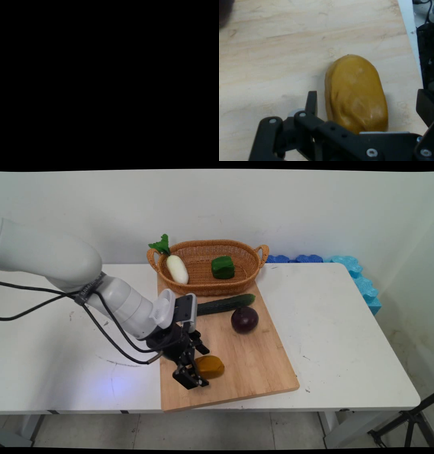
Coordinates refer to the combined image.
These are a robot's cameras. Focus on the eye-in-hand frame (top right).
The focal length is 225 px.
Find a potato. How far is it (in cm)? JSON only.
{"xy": [357, 90], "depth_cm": 17.8}
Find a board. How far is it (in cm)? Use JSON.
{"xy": [284, 37], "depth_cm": 23.5}
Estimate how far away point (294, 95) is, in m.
0.219
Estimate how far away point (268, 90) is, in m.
0.219
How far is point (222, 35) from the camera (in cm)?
23.3
